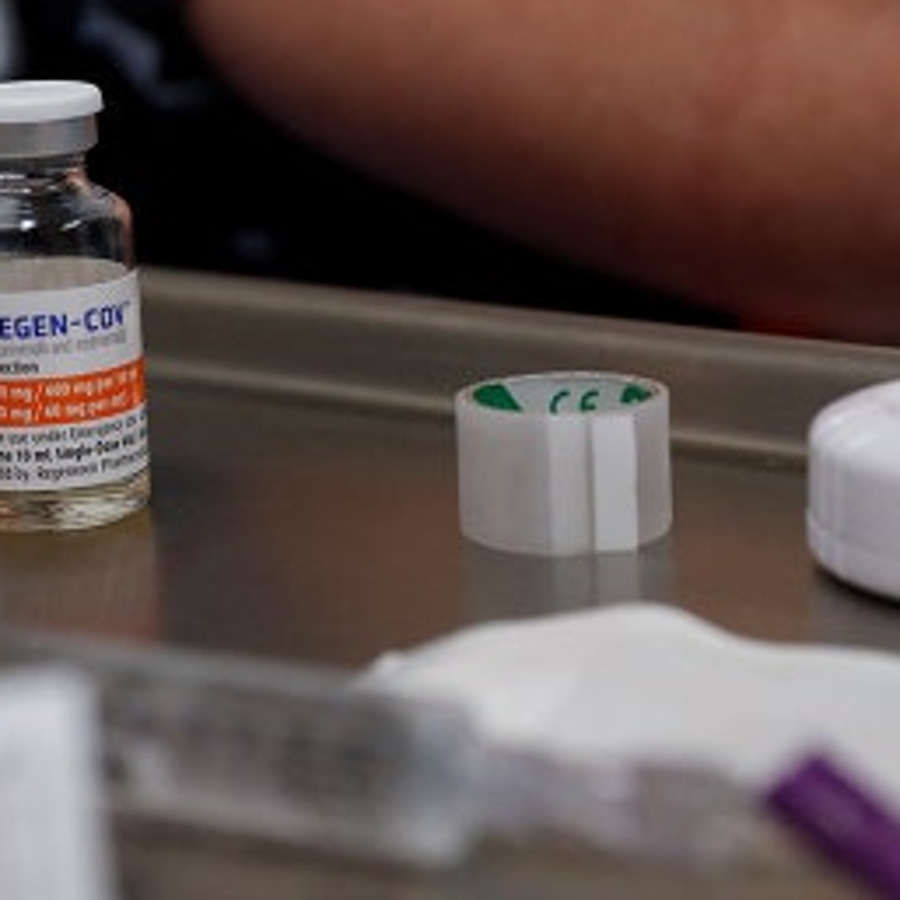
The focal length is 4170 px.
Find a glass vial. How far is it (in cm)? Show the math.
Location: (40, 316)
Opposite edges: (22, 82), (54, 527)
Apparent size = sqrt((54 - 22)^2 + (527 - 82)^2) = 446 px
Actual size: about 5.8 cm
Depth = focal length * actual size / apparent size = 4170 * 5.8 / 446 = 54.2 cm
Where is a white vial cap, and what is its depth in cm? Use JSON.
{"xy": [26, 120], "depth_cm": 54.2}
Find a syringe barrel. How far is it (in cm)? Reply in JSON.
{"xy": [250, 747], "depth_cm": 43.7}
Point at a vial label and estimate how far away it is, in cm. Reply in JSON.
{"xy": [43, 386], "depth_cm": 54.2}
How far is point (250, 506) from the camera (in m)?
0.557
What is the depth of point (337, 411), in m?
0.593
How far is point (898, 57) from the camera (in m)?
0.639
